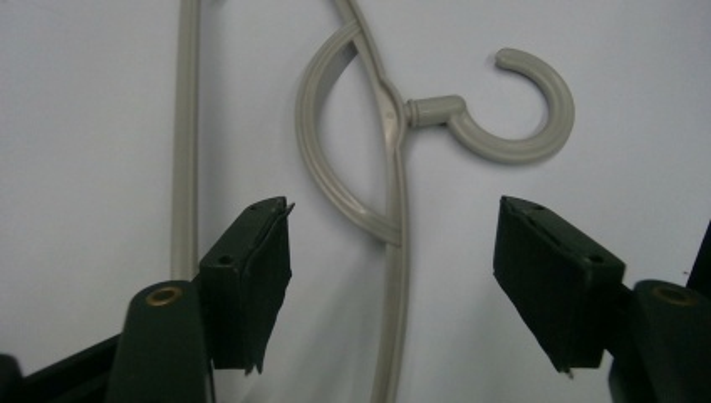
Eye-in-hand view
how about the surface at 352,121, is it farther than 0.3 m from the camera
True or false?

false

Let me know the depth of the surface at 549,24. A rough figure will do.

0.19 m

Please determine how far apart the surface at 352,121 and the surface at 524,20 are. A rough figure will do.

0.11 m

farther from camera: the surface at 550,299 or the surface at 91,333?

the surface at 91,333

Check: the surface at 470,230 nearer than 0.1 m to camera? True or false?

false

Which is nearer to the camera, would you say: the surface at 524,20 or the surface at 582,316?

the surface at 582,316

